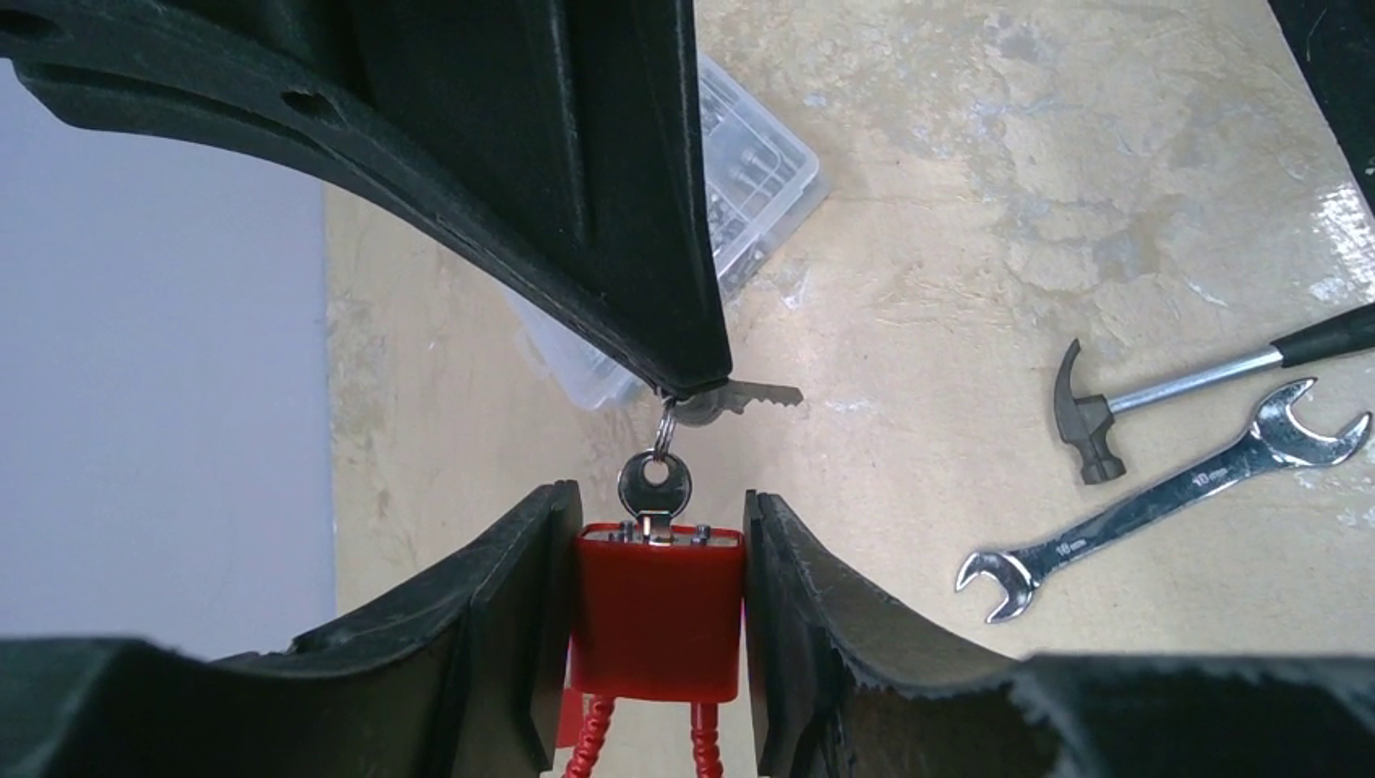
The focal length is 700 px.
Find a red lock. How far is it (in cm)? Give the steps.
Location: (660, 592)
Edge pixels: (653, 701), (660, 545)
Size in pixels = √((660 − 653)² + (701 − 545)²) = 156 px
True size ≈ 3.0 cm
Distance = focal length × true size / size in pixels = 700 × 3.0 / 156 = 13.5 cm
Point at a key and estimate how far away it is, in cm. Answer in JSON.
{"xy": [780, 393], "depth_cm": 39.8}
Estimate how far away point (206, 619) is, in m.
0.510
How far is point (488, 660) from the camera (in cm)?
8.0
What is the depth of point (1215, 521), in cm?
29.3
